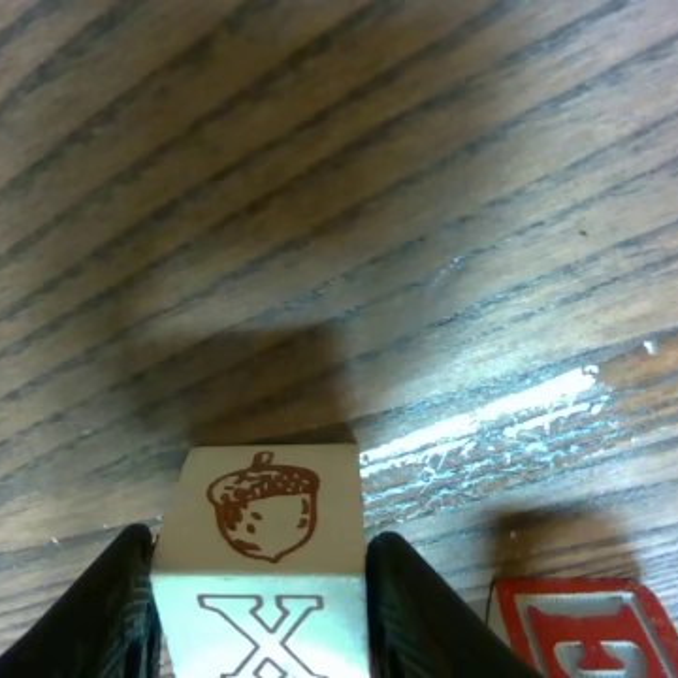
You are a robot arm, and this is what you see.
The cream cube sideways from the fingers: how far? Use a full sentence. Answer: In the left-right direction, the cream cube is displaced from the claw by 0.3 centimeters to the left.
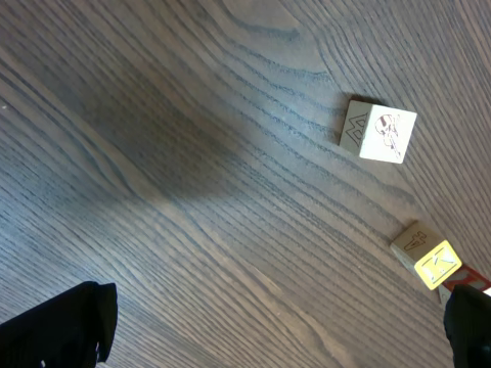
The white cube at pixel [376, 132] sideways from the fingers: how far? Use a full sentence. Answer: In the left-right direction, the white cube at pixel [376, 132] is displaced from the claw by 6.2 centimeters to the right.
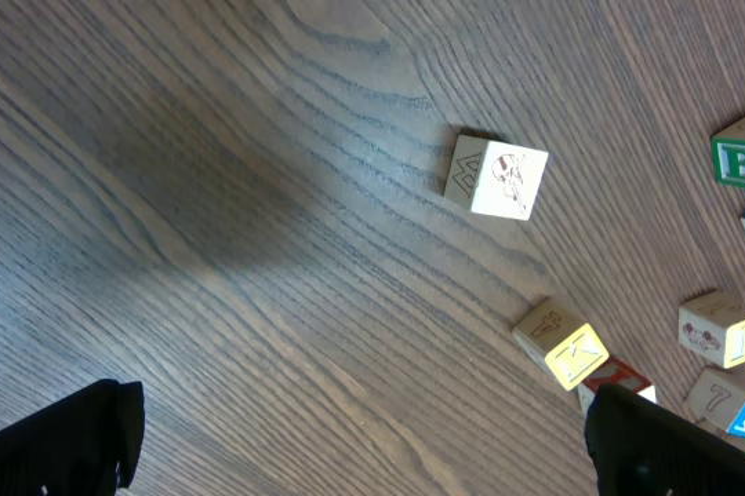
The cream cube at pixel [494, 177] sideways from the fingers: how far? Use a full sentence. Answer: In the left-right direction, the cream cube at pixel [494, 177] is displaced from the claw by 6.3 centimeters to the right.
